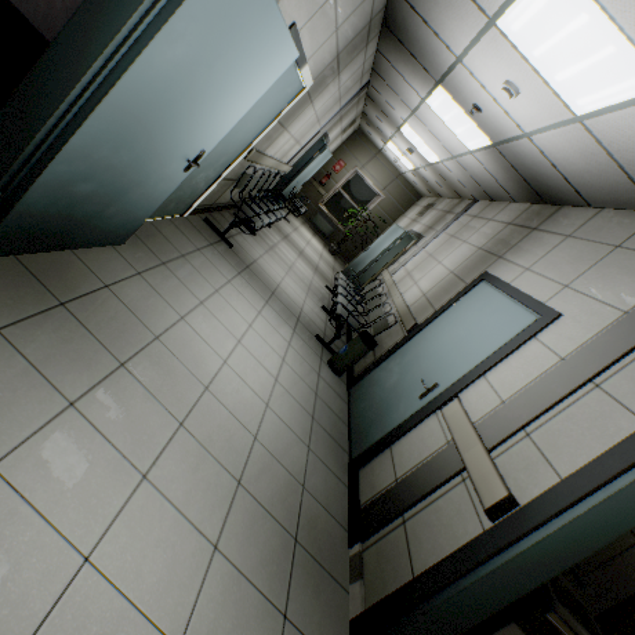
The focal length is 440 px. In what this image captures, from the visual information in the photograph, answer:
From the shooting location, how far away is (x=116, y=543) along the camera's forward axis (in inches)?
73.3

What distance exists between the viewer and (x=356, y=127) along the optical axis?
43.5 feet

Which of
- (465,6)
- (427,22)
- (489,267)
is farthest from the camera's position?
(489,267)

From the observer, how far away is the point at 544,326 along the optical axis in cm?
356

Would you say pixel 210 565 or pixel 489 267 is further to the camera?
pixel 489 267

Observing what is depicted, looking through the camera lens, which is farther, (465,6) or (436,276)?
(436,276)

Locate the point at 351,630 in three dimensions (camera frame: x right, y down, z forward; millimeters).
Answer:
(176, 1736, 2688)

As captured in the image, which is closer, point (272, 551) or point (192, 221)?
point (272, 551)

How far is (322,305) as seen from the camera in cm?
769

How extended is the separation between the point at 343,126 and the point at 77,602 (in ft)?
34.5

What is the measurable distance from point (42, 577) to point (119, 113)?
196 cm

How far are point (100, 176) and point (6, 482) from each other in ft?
5.25

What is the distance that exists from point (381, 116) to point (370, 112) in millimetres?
793

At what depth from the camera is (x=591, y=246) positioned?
401 cm

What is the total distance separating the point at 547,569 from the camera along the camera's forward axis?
233 centimetres

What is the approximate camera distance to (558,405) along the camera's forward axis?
2869 millimetres

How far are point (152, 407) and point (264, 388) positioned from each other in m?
1.40

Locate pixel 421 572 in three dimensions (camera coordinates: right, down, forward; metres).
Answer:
(0.56, 1.38, 2.63)

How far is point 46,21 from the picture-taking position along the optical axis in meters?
2.43

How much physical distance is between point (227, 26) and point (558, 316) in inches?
121

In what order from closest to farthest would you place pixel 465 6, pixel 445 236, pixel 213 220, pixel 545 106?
pixel 465 6, pixel 545 106, pixel 213 220, pixel 445 236

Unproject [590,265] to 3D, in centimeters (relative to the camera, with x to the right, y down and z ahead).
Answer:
(224, -45, 379)

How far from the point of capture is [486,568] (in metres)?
2.38
